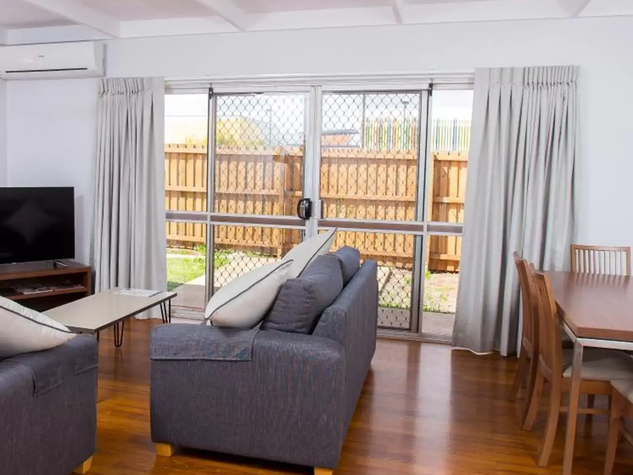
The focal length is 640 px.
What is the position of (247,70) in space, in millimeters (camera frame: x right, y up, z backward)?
(-577, 1368, -5142)

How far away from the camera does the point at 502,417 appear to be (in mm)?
3662

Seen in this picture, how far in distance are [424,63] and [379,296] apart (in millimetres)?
1842

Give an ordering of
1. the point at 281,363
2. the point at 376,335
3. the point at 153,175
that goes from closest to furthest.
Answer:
the point at 281,363
the point at 376,335
the point at 153,175

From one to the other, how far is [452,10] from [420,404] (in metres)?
2.85

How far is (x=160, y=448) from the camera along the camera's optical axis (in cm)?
291

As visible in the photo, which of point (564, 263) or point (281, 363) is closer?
point (281, 363)

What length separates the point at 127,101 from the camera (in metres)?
5.26

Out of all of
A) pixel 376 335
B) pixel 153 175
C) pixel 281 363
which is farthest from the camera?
pixel 153 175

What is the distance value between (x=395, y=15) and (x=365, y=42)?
0.34m

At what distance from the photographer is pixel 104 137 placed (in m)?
5.31

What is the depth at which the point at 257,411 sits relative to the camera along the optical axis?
277 cm

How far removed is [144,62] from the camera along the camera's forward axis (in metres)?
5.30

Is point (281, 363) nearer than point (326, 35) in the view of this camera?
Yes

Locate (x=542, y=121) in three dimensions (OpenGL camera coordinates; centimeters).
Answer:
(157, 82, -470)

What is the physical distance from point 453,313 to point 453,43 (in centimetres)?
208

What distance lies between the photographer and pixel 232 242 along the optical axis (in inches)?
218

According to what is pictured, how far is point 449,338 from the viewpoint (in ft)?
16.9

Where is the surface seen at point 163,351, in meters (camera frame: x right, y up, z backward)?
(-0.70, -0.51, -2.82)

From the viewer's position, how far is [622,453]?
3.31 m

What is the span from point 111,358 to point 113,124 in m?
2.08

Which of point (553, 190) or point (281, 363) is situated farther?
point (553, 190)

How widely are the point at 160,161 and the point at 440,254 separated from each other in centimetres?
243
